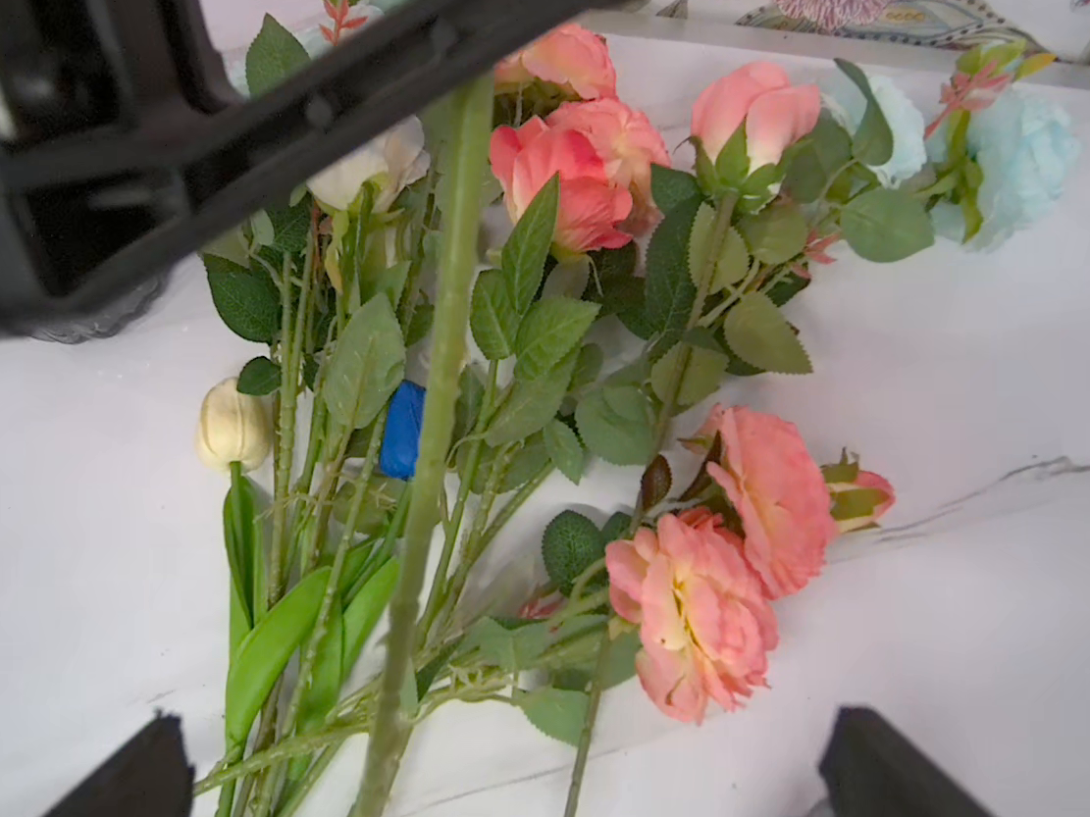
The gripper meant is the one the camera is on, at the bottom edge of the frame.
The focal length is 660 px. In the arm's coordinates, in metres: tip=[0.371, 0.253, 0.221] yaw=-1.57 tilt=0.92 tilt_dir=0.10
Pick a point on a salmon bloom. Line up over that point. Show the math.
Salmon bloom: at (686, 588)
Spot straight below the gripper: (565, 743)
Offset right in the picture ≈ 0.048 m
Offset up in the picture ≈ 0.049 m
Picture right, in the arm's axes = (cos(yaw), sin(yaw)) = (cos(-1.57), sin(-1.57)) = (0.001, -1.000)
Picture up, in the arm's axes = (-sin(yaw), cos(yaw)) = (1.000, 0.001)
Move = offset right × picture right + offset up × picture up = 0.048 × (0.001, -1.000) + 0.049 × (1.000, 0.001) = (0.049, -0.048) m
Goal = tip + move = (0.371, 0.253) + (0.049, -0.048) = (0.420, 0.205) m
Distance to move = √(0.049² + (-0.048)²) = 0.069 m
Lined up already (within 0.02 m)? 0.069 ≥ 0.02, so no
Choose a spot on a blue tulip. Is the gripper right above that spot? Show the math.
Blue tulip: at (404, 408)
Spot straight below the gripper: (565, 743)
Offset right in the picture ≈ -0.071 m
Offset up in the picture ≈ 0.132 m
Picture right, in the arm's axes = (cos(yaw), sin(yaw)) = (cos(-1.57), sin(-1.57)) = (0.001, -1.000)
Picture up, in the arm's axes = (-sin(yaw), cos(yaw)) = (1.000, 0.001)
Move = offset right × picture right + offset up × picture up = -0.071 × (0.001, -1.000) + 0.132 × (1.000, 0.001) = (0.132, 0.071) m
Goal = tip + move = (0.371, 0.253) + (0.132, 0.071) = (0.503, 0.324) m
Distance to move = √(0.132² + 0.071²) = 0.150 m
Lined up (within 0.02 m)? 0.150 ≥ 0.02, so no
